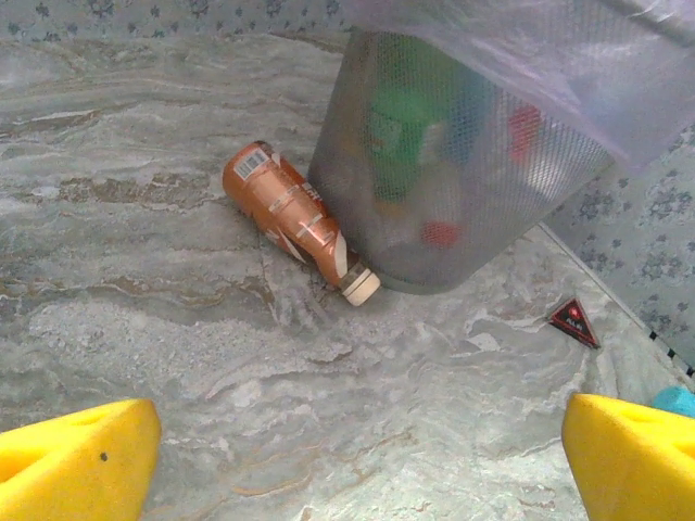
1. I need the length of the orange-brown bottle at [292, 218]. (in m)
roughly 0.162 m
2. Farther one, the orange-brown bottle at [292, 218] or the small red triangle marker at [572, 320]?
the small red triangle marker
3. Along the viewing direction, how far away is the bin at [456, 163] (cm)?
roughly 30.1 cm
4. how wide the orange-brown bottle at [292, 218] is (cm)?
roughly 5.3 cm
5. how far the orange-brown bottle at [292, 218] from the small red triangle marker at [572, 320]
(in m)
roughly 0.334 m
